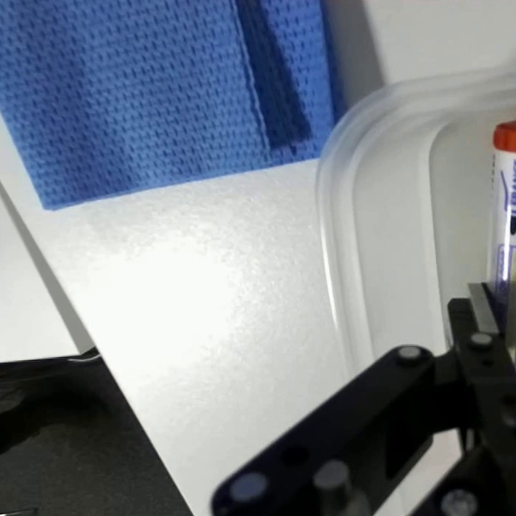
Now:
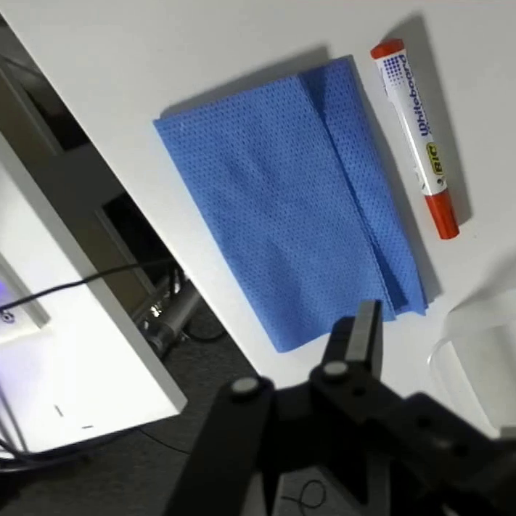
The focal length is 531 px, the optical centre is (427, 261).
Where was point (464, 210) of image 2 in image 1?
out of view
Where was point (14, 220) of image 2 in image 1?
out of view
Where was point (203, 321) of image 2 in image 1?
hidden
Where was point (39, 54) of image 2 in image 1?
out of view
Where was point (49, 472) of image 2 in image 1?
[74, 414]
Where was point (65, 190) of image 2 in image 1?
hidden
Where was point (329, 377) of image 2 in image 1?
on the gripper
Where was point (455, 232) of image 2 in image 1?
out of view
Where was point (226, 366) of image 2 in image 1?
hidden
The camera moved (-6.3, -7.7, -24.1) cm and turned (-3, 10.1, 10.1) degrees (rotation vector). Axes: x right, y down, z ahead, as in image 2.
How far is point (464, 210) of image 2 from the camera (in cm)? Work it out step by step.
Match in image 1: out of view, so can't triangulate
Depth ≈ 37.5 cm
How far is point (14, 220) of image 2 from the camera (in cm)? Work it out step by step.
Match in image 1: out of view, so can't triangulate
Depth ≈ 55.2 cm
